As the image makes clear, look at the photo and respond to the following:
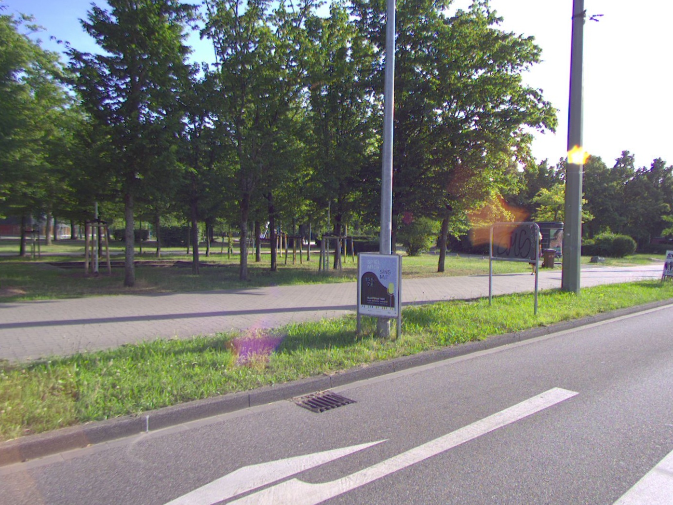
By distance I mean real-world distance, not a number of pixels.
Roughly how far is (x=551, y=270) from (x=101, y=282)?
56.7 feet

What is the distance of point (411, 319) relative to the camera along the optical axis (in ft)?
26.0

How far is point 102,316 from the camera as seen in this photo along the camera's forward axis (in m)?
7.34

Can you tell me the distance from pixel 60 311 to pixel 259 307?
123 inches

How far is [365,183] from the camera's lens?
16.7 meters

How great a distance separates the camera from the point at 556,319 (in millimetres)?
8829

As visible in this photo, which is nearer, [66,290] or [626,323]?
[626,323]

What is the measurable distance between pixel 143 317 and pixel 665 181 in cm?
7342

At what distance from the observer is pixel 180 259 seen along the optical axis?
24484mm

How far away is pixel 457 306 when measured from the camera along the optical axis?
8.86 metres

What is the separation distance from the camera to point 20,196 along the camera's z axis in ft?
72.8

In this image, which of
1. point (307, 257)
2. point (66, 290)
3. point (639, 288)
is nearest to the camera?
point (66, 290)

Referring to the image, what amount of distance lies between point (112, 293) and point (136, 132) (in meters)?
3.26

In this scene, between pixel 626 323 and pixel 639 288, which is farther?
pixel 639 288

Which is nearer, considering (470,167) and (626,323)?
(626,323)

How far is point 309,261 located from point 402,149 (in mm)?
8744

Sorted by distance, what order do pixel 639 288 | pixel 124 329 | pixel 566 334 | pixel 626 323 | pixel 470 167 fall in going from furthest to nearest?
pixel 470 167 > pixel 639 288 > pixel 626 323 > pixel 566 334 > pixel 124 329

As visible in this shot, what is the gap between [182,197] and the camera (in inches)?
604

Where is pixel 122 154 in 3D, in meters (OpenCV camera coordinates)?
(-4.51, -2.00, 10.07)

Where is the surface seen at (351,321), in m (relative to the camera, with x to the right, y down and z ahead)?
(0.24, 1.04, 7.52)

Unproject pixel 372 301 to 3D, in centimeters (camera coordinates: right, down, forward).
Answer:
(52, 68, 694)

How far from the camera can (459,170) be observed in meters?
15.8

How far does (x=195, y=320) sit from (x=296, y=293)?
11.3ft
